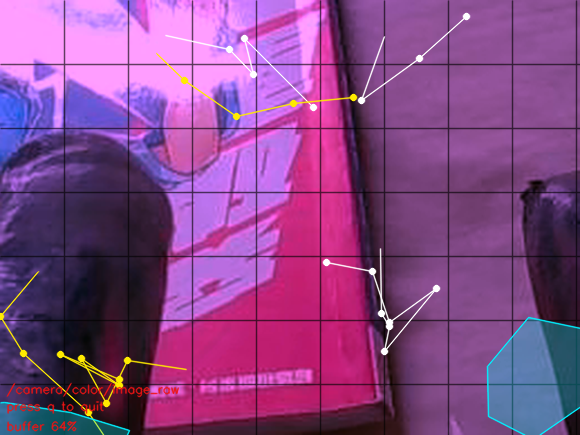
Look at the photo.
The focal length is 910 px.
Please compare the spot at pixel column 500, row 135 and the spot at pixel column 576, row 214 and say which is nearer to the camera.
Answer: spot at pixel column 576, row 214
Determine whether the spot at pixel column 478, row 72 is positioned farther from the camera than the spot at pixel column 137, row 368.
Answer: Yes.
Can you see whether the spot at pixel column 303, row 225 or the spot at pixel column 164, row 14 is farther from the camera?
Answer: spot at pixel column 164, row 14
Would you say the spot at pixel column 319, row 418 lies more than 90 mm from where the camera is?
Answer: Yes.
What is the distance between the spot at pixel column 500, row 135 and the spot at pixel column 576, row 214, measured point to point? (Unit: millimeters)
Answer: 134
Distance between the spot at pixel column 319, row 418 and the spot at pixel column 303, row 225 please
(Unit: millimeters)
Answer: 45
